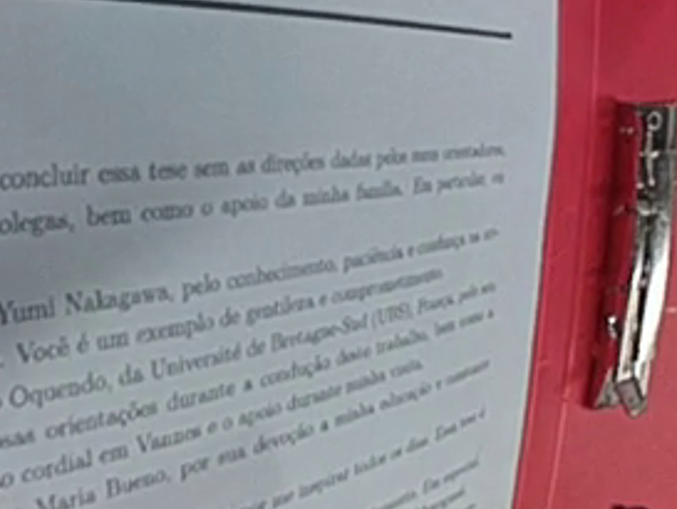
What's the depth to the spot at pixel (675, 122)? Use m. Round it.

Somewhere near 0.24 m.

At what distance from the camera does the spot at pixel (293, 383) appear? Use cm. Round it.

16 cm or so.

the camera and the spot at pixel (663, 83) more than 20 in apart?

no

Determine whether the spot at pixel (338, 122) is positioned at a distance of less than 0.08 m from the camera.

no

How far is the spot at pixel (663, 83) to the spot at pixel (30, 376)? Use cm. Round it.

Best guess: 21 cm.

